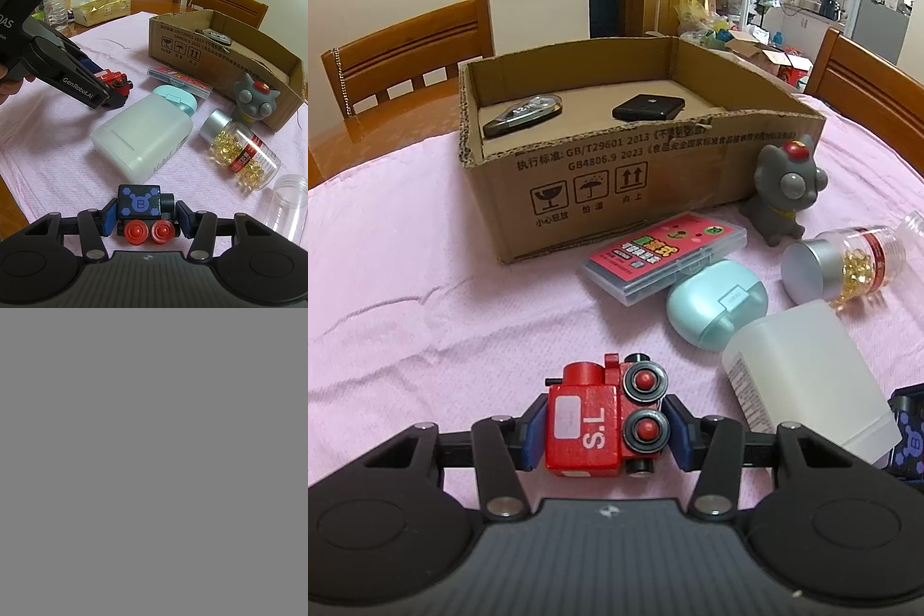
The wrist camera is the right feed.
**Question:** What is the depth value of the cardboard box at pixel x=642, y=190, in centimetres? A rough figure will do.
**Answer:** 20

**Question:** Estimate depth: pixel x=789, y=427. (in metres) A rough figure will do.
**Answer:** 0.09

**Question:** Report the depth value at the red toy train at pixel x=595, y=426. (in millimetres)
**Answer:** 131

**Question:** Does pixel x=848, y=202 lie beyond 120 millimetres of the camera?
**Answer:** yes

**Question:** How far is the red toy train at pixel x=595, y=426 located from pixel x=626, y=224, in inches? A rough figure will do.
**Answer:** 5

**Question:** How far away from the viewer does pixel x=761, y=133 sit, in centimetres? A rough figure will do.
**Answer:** 19

